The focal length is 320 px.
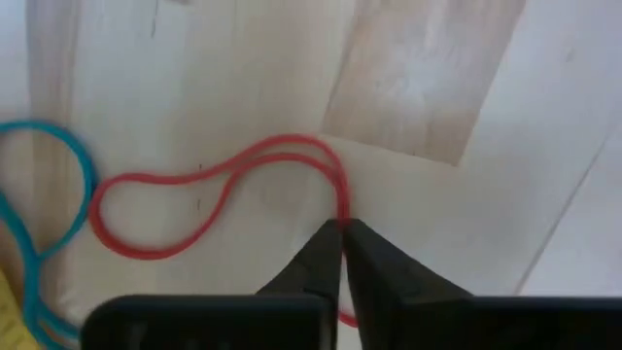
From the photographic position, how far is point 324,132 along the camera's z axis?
8.6cm

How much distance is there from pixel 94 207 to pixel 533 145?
128 millimetres

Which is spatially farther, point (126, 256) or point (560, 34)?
point (126, 256)

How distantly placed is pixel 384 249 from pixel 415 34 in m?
0.054

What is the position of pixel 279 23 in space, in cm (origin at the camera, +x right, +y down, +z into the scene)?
(-0.8, -3.8, 7.7)

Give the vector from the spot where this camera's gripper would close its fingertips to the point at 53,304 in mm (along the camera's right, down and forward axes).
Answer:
(-101, 26, 1)

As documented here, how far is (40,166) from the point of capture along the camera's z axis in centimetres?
9.2

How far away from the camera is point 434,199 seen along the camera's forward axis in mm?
92

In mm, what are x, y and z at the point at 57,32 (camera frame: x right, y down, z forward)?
(-64, -36, 79)

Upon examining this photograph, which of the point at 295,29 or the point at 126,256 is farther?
the point at 126,256

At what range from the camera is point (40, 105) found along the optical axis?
8.5 centimetres

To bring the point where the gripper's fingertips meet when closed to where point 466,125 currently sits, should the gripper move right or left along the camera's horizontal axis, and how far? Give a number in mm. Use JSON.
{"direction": "right", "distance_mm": 31}

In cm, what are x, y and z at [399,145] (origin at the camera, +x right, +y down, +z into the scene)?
(2.4, -0.9, 8.7)

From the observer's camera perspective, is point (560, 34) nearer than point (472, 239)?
Yes

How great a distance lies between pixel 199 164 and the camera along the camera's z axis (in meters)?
0.090

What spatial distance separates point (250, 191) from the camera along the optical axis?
0.093 meters

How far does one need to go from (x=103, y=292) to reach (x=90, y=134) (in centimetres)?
5.6

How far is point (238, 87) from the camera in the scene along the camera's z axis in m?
0.082

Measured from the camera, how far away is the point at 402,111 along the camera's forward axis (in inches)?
3.29

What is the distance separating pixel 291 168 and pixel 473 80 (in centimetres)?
5.3

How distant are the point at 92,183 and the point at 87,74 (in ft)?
0.102

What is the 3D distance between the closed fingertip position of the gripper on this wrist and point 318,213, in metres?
0.019

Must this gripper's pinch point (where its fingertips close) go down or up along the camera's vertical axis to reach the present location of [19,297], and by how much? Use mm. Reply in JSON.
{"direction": "down", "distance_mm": 22}

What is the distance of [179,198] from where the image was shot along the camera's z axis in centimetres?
9.4
